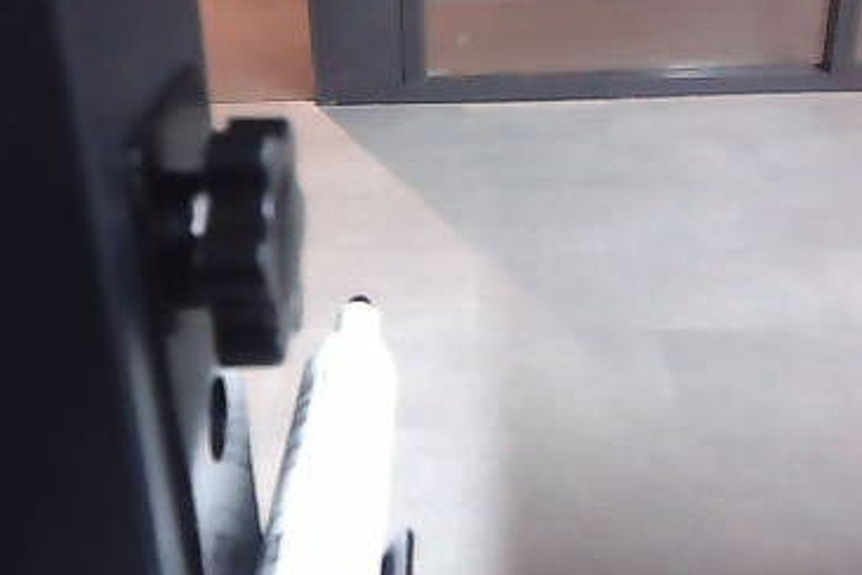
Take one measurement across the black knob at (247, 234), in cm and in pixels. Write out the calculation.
Actual size ≈ 2.2 cm
Edges: (244, 364), (251, 122)
Size in the image = √((251 - 244)² + (364 - 122)²) = 242 px
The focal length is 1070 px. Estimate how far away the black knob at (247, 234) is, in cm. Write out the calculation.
Distance from the camera = focal length · actual size / size in the image = 1070 · 2.2 / 242 = 9.7 cm
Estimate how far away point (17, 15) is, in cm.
7.5
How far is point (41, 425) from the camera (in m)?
0.092
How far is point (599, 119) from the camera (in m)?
2.762
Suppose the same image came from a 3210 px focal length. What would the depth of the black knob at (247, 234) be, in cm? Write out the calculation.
Distance from the camera = focal length · actual size / size in the image = 3210 · 2.2 / 242 = 29.2 cm
